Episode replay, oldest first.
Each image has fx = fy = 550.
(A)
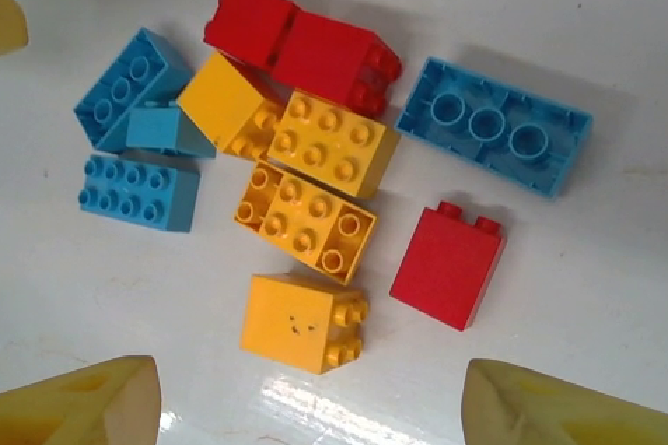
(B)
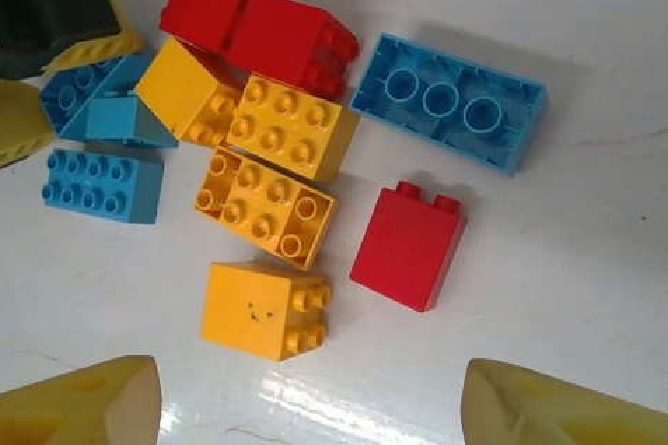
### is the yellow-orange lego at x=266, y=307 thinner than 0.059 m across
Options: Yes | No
Yes

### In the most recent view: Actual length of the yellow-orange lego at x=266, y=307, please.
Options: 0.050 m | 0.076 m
0.050 m

